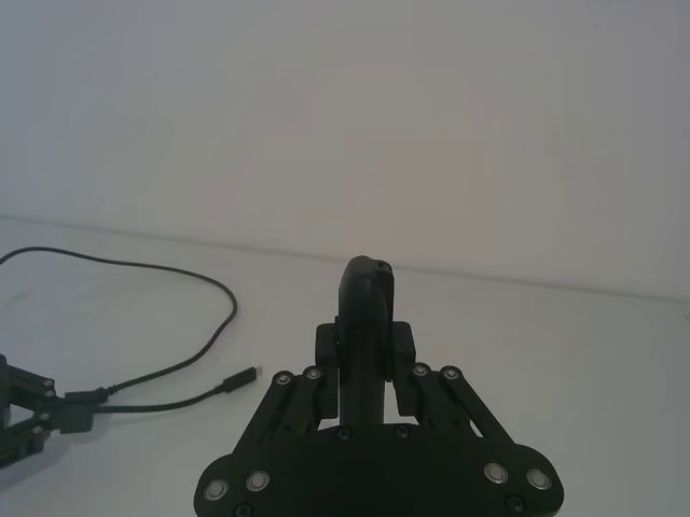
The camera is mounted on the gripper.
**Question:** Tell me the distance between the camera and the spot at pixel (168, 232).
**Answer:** 66.8 centimeters

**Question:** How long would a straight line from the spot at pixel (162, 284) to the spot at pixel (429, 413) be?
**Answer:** 45.6 centimeters

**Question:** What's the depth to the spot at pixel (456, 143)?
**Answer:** 48.2 centimeters

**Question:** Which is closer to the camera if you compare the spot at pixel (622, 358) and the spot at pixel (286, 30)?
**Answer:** the spot at pixel (622, 358)

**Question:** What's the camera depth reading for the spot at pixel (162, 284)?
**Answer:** 51.2 centimeters

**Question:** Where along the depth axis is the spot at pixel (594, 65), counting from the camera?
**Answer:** 41.2 centimeters

